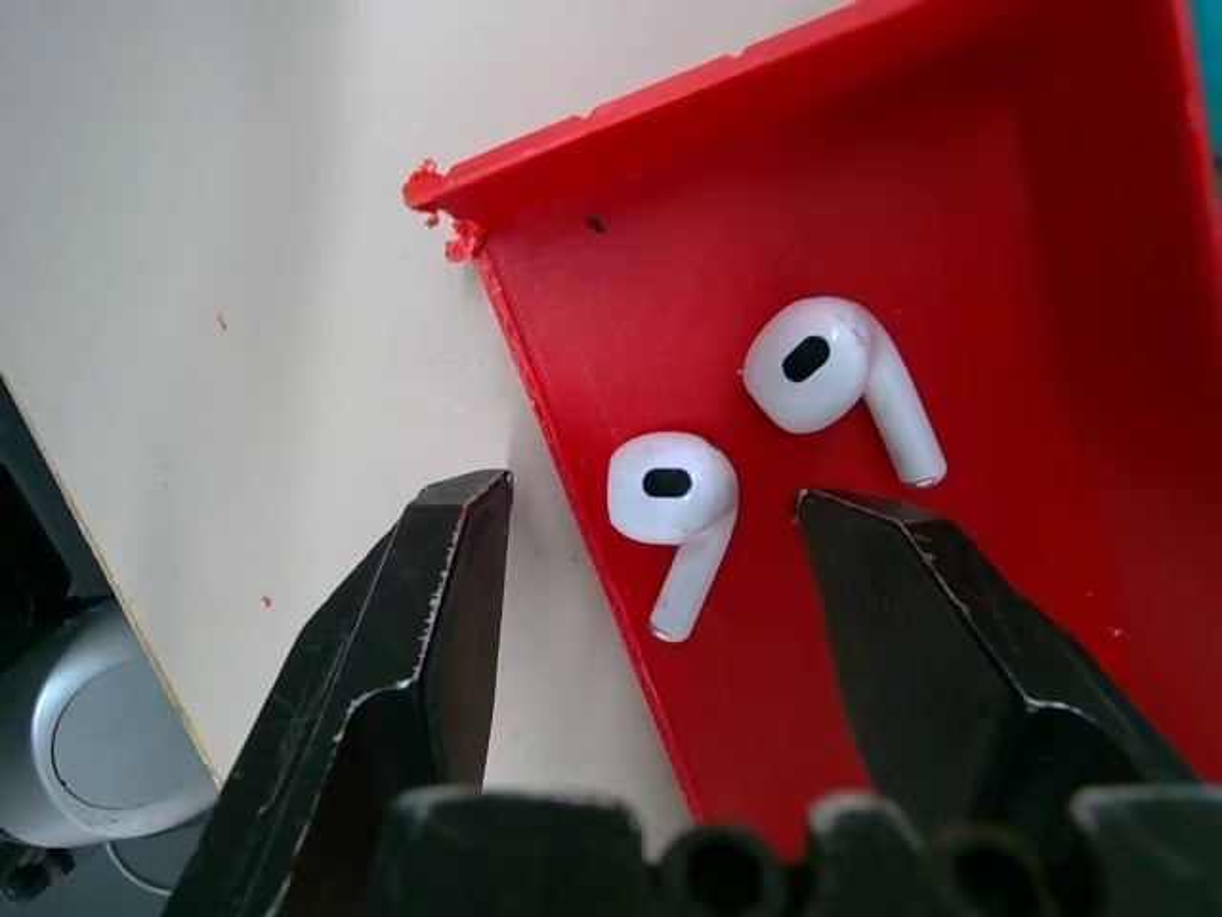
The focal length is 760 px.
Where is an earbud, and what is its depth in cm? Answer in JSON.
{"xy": [673, 488], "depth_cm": 10.2}
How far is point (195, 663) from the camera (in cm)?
12.2
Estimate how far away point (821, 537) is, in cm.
9.3
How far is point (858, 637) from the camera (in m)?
0.08
